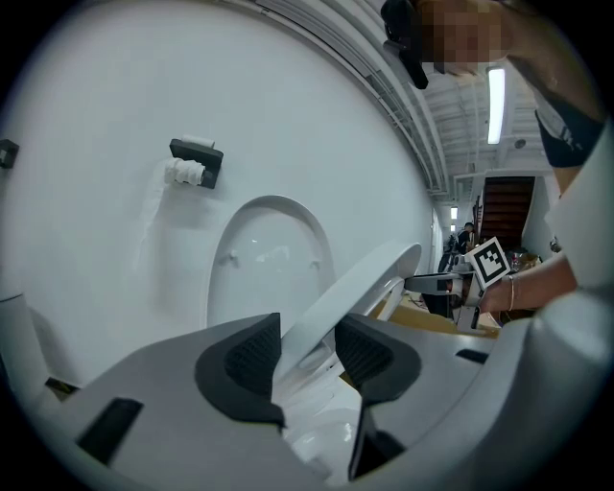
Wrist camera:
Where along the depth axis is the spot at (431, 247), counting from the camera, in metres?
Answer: About 3.088 m.
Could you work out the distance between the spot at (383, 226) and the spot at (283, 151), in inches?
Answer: About 39.2 in.
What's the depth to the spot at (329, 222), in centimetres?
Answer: About 76.1 cm.
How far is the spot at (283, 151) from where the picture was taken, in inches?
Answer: About 22.4 in.
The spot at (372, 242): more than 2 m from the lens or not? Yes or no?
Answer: No.
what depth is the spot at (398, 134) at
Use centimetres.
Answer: About 149.7 cm.
